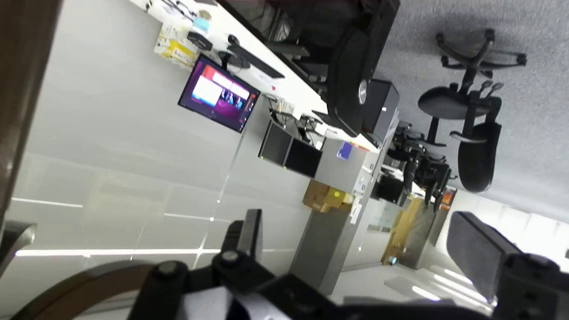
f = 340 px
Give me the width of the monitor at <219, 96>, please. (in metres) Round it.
0.4 metres
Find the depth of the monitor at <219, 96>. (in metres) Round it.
Looks like 2.4 metres.
